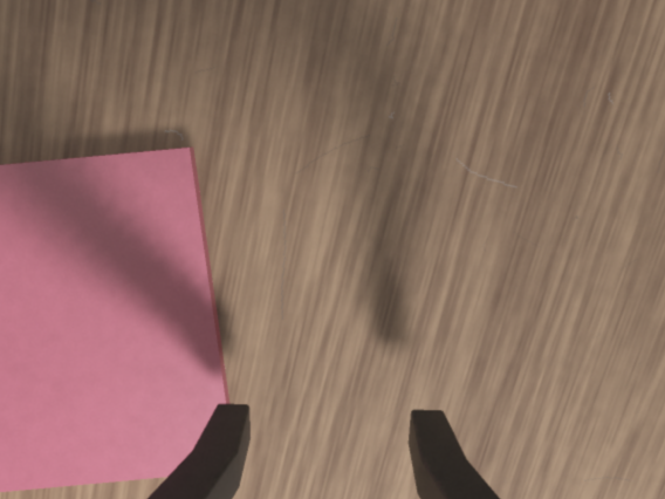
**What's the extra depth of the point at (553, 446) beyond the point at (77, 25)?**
1.1 in

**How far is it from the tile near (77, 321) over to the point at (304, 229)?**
2.4 in

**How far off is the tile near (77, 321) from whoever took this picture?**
5.4 in

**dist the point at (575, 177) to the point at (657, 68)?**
1.2 in

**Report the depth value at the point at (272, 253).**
5.5 in

